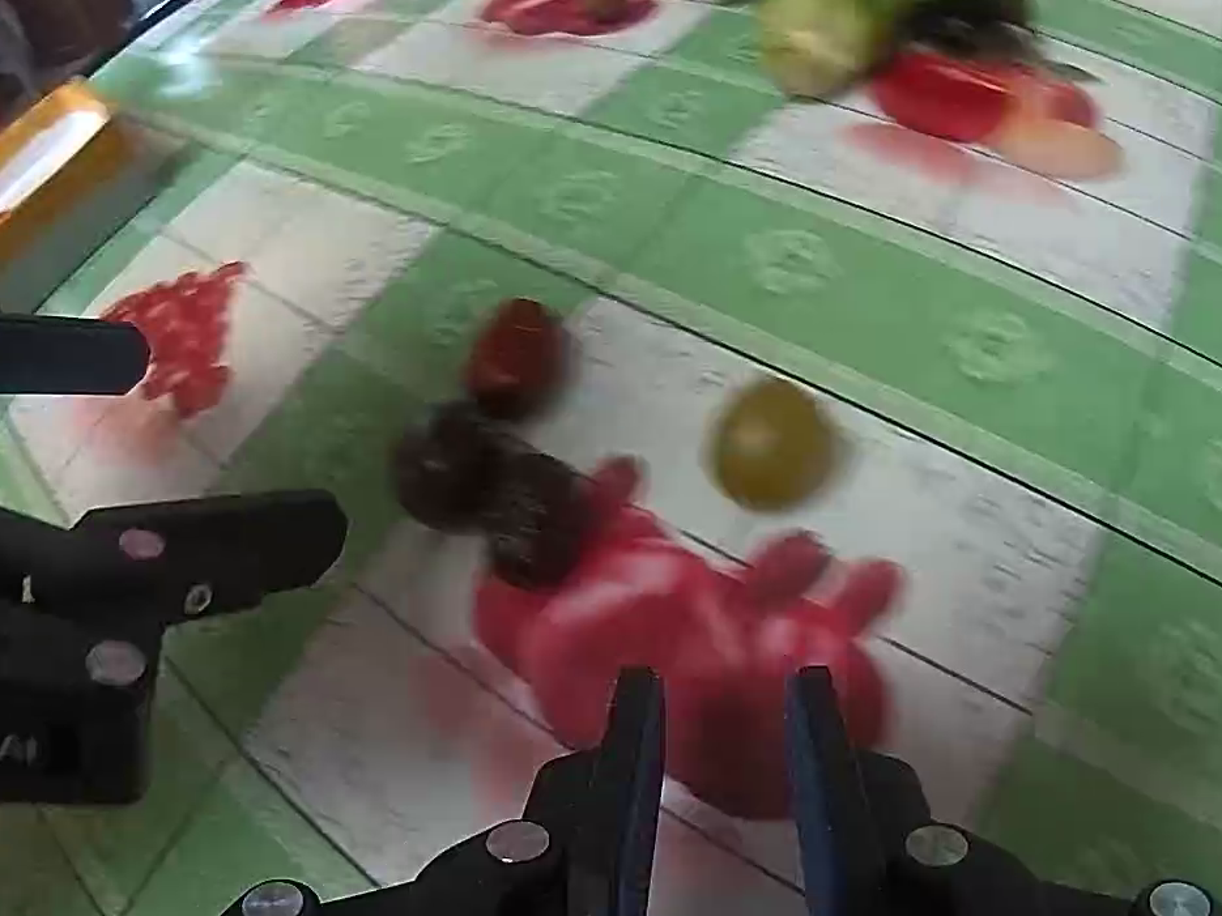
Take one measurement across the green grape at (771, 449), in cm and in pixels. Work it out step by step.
Real size ≈ 2.5 cm
Edge pixels: (731, 500), (813, 398)
Size in the image = √((813 − 731)² + (500 − 398)²) = 131 px
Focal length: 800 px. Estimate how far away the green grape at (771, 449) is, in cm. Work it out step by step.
Depth = focal length × real size / size in the image = 800 × 2.5 / 131 = 15.3 cm
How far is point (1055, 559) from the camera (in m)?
0.153
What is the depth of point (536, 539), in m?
0.151
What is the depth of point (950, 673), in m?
0.144
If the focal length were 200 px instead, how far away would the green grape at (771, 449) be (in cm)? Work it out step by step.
Depth = focal length × real size / size in the image = 200 × 2.5 / 131 = 3.8 cm
